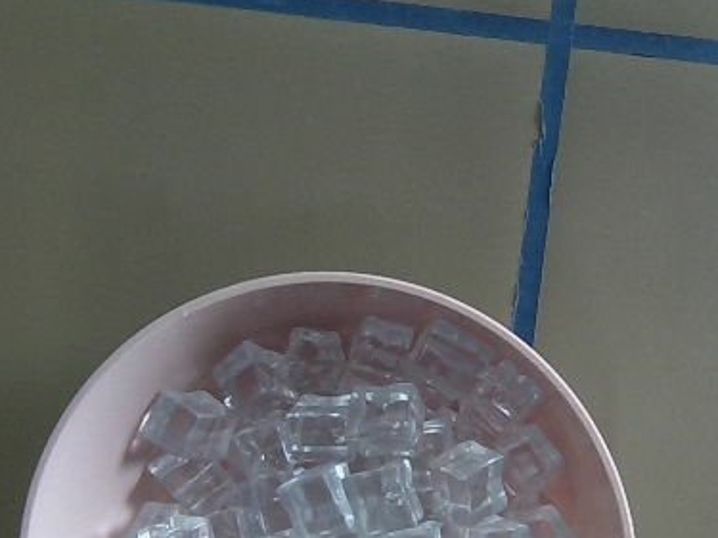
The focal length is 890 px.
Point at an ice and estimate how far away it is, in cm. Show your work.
Position in the image: (188, 424)
Endpoints: (150, 404), (229, 443)
Size in the image = √((229 - 150)² + (443 - 404)²) = 88 px
Physical size ≈ 3.1 cm
Distance from the camera = focal length · physical size / size in the image = 890 · 3.1 / 88 = 31.4 cm
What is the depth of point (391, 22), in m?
0.373
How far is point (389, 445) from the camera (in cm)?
32.5
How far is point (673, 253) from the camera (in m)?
0.377
